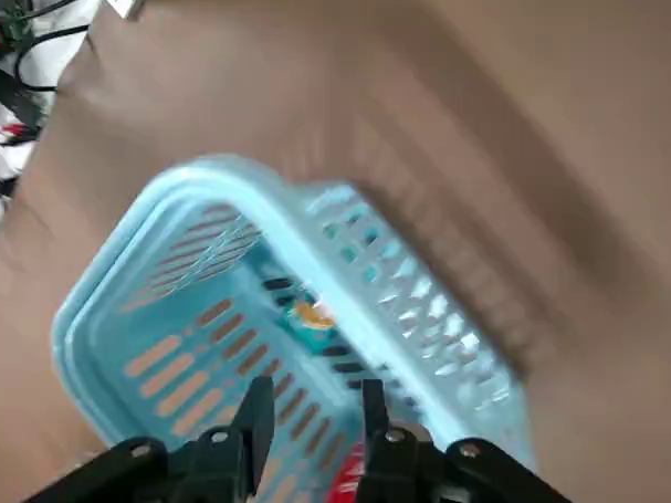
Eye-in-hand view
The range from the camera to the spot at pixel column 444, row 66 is 31.5 centimeters.
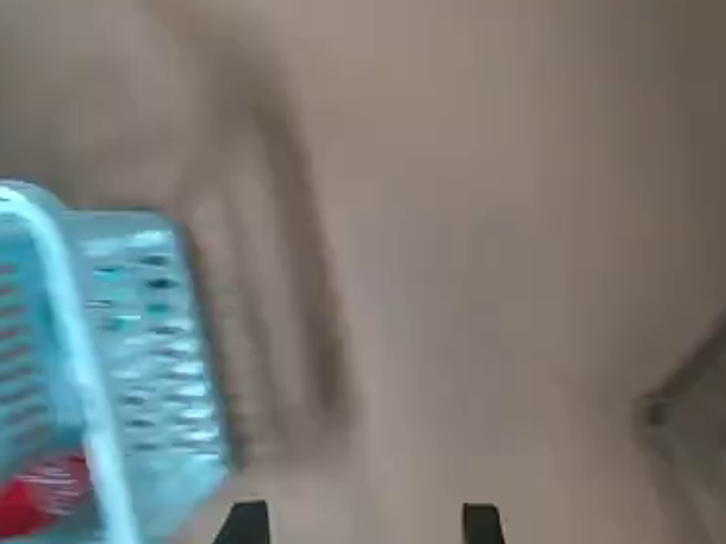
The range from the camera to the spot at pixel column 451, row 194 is 58.3 centimeters.
